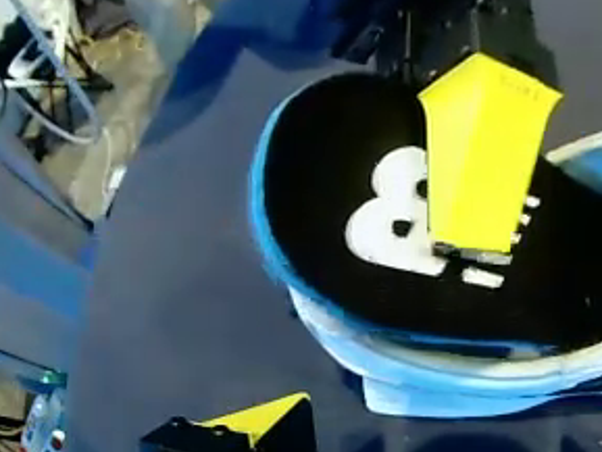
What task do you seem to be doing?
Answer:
You seem to be handling a black insole in a blue shoe.
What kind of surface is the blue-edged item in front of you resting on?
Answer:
Table
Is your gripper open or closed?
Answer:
Open
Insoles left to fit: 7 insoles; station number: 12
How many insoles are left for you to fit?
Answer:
7 insoles
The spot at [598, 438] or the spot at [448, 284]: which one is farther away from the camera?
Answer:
The spot at [598, 438]
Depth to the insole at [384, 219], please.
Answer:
Approximately 0.092 m
